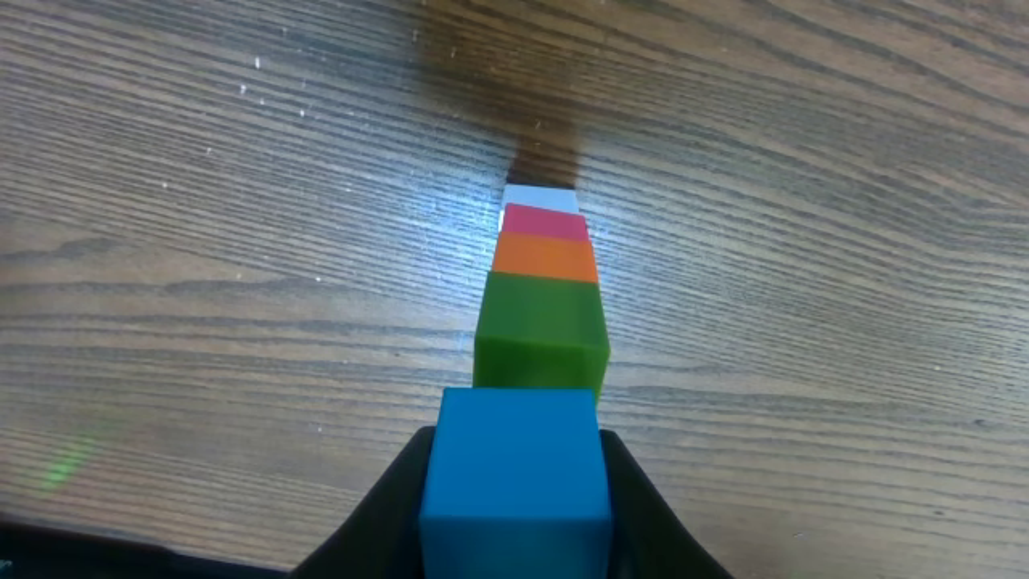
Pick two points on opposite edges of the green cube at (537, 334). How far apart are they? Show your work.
True span ≈ 2.5 cm
Edges: (478, 328), (607, 343)
Span in pixels = √((607 − 478)² + (343 − 328)²) = 130 px
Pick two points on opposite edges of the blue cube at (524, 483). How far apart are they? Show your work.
True span ≈ 2.6 cm
Edges: (426, 483), (606, 483)
Span in pixels = 606 − 426 = 180 px
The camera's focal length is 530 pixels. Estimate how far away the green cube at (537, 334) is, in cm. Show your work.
Distance = focal length × true span / span in pixels = 530 × 2.5 / 130 = 10.2 cm
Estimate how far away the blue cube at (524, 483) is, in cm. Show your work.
Distance = focal length × true span / span in pixels = 530 × 2.6 / 180 = 7.7 cm
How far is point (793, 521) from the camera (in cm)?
27.0
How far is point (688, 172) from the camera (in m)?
0.185
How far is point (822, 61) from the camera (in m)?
0.167
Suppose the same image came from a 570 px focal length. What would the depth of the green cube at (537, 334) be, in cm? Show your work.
Distance = focal length × true span / span in pixels = 570 × 2.5 / 130 = 11.0 cm
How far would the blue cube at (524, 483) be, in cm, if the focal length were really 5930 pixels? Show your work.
Distance = focal length × true span / span in pixels = 5930 × 2.6 / 180 = 85.7 cm
